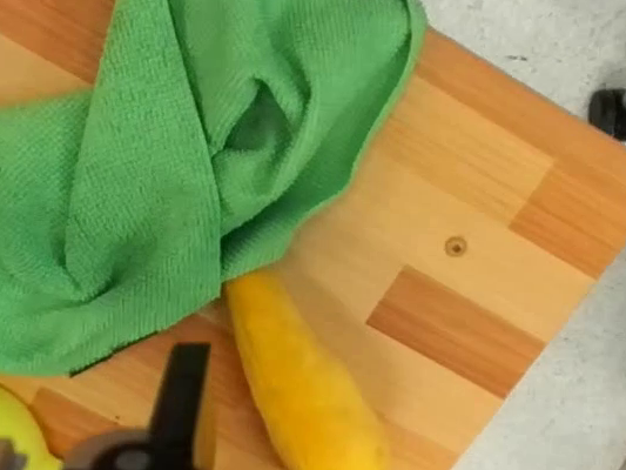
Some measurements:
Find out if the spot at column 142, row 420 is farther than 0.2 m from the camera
yep
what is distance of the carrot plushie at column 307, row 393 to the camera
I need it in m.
0.313 m
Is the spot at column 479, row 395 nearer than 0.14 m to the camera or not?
nope
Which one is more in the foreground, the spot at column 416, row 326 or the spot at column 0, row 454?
the spot at column 0, row 454
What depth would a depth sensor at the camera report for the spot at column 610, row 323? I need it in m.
1.054 m
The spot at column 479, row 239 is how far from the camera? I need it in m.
0.329 m
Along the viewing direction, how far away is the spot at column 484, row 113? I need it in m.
0.314 m
